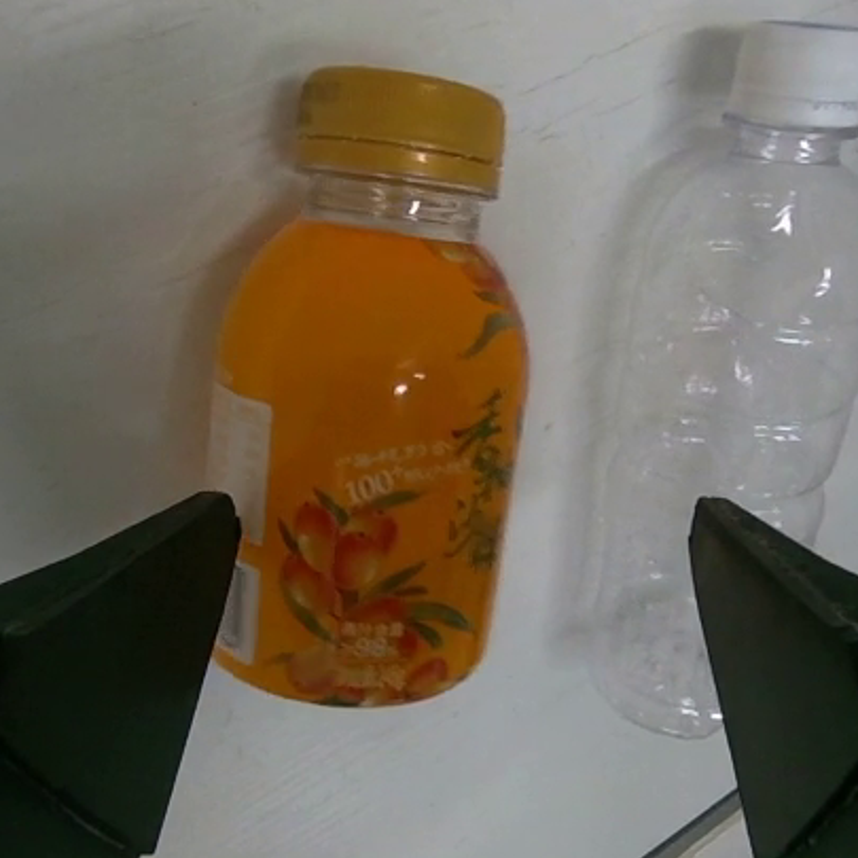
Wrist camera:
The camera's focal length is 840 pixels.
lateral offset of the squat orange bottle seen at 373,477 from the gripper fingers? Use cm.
left 1.5 cm
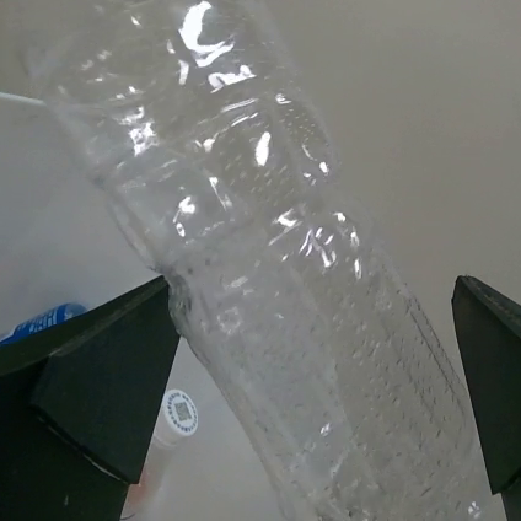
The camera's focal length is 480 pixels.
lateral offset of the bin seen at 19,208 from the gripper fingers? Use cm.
left 16.4 cm
